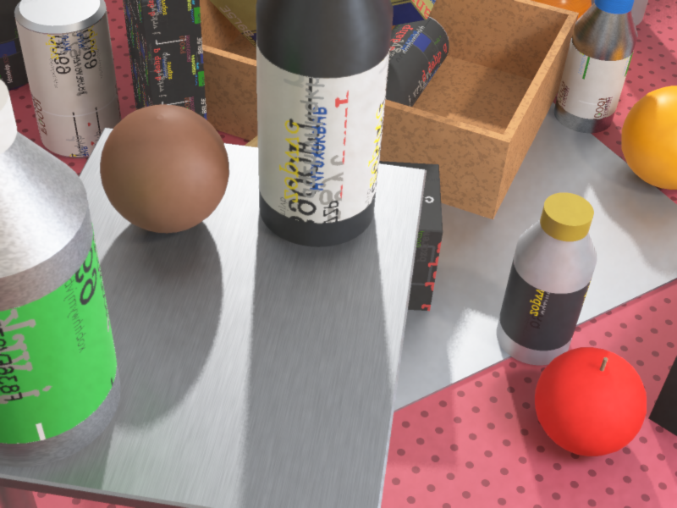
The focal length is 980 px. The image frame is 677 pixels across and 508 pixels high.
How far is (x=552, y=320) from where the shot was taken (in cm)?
62.3

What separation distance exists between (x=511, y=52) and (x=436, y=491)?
0.447m

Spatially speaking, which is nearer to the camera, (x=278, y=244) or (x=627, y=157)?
(x=278, y=244)

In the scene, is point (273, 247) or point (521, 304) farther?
point (521, 304)

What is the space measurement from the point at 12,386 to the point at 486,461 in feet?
1.149

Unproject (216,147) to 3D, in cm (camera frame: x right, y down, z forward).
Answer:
(-5.3, -4.6, 42.3)

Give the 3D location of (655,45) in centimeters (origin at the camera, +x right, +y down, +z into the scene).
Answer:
(30.7, -20.2, 94.9)

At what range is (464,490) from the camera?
0.586 metres

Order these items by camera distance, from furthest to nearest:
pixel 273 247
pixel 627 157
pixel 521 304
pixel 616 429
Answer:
1. pixel 627 157
2. pixel 521 304
3. pixel 616 429
4. pixel 273 247

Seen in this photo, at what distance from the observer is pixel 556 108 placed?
2.789 feet

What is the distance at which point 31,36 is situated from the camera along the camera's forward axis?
2.327ft

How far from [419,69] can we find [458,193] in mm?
126

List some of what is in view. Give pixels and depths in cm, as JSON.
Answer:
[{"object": "bottle", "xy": [548, 281], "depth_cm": 60.0}, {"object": "can", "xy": [69, 72], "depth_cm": 72.7}, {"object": "ball", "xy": [164, 168], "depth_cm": 40.8}]

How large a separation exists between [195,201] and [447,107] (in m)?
0.472

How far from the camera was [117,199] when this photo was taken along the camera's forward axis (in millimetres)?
420

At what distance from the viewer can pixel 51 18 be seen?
27.94 inches

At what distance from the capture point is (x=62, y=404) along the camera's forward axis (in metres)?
0.341

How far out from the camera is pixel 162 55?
26.34 inches
